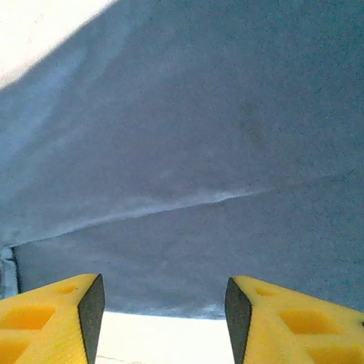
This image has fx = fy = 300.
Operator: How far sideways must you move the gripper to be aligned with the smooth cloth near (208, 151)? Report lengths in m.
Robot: 0.024 m right.
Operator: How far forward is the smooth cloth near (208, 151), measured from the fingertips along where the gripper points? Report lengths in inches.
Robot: 3.5 in.
